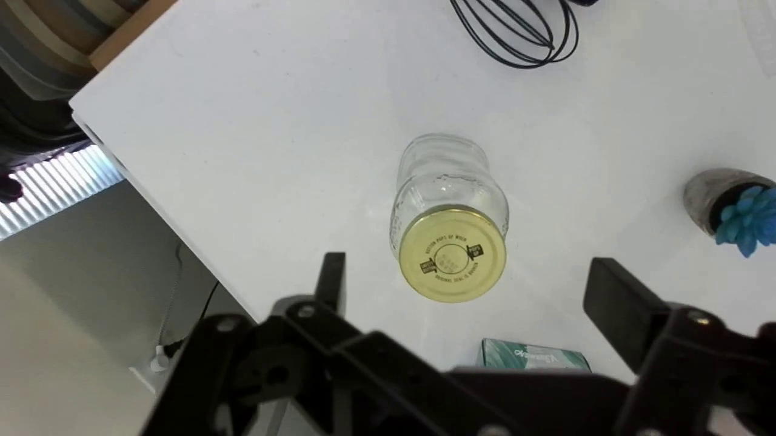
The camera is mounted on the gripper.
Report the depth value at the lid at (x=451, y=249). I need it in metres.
0.264 metres.
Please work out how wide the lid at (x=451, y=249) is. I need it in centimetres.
6.4 centimetres.
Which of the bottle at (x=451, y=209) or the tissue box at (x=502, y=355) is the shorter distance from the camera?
The bottle.
